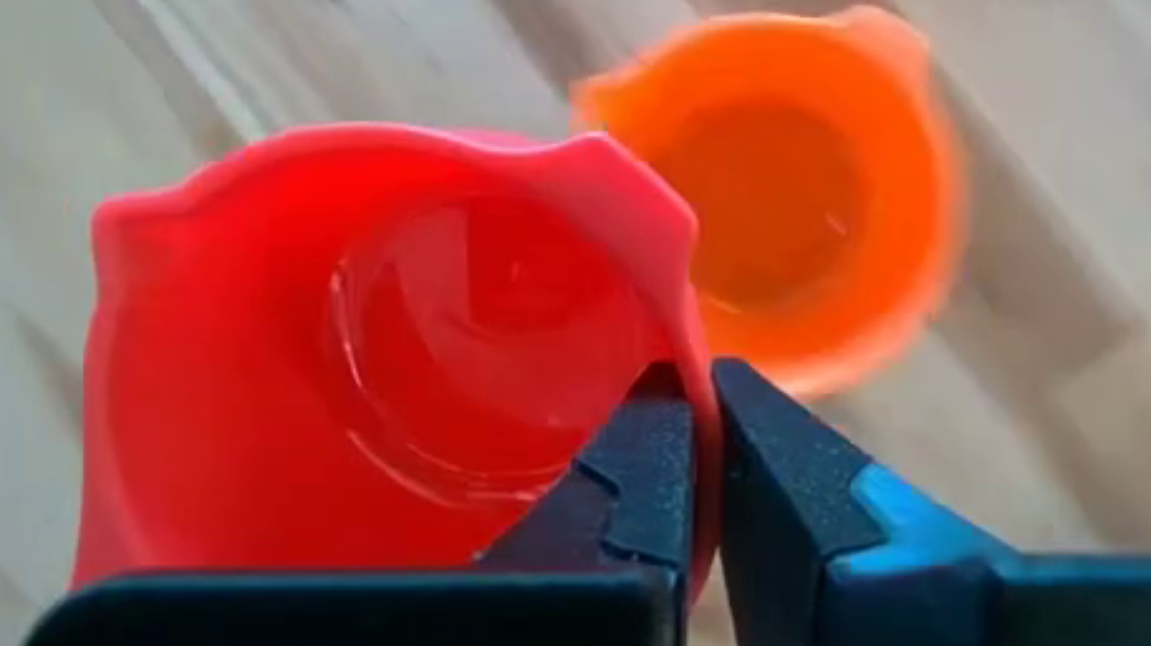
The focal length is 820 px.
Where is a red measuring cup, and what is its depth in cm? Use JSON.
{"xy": [397, 293], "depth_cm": 13.5}
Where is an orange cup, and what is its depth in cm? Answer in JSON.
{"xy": [773, 109], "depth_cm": 22.5}
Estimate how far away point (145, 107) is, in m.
0.26
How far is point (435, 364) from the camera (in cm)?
13.6
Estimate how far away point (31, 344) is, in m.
0.28
